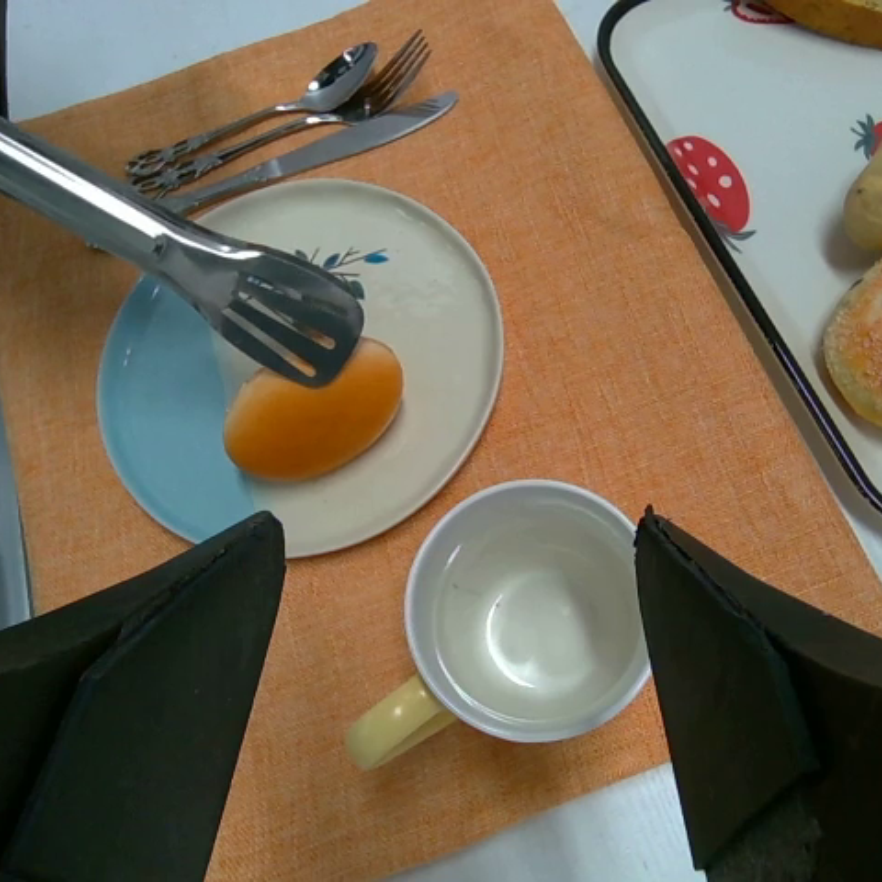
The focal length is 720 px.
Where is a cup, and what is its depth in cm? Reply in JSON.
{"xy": [519, 607], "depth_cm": 31.4}
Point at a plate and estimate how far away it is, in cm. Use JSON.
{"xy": [168, 384], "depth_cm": 36.9}
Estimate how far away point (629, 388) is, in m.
0.347
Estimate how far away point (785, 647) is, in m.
0.082
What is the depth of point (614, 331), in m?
0.357
